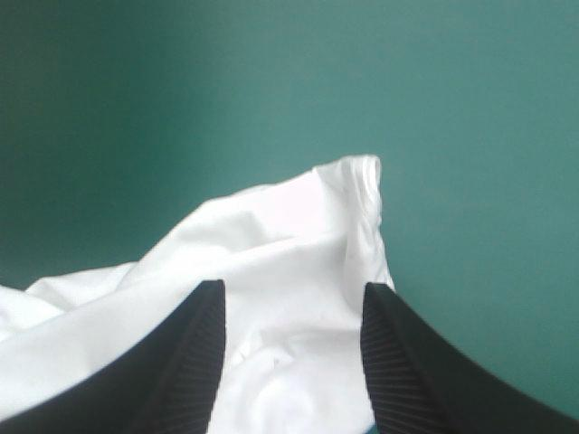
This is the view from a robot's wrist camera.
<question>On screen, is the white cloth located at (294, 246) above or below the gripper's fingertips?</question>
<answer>In the image, the white cloth located at (294, 246) is above the gripper's fingertips.</answer>
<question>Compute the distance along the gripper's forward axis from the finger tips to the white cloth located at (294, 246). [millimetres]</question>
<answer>That'd be 109 millimeters.</answer>
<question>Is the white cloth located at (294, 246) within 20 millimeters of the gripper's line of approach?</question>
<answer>No.</answer>
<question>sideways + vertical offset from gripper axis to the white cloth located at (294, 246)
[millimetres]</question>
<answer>It's 2 millimeters to the right and 35 millimeters down.</answer>
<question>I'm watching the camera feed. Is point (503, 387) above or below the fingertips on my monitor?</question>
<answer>In the photo, point (503, 387) is below the fingertips.</answer>
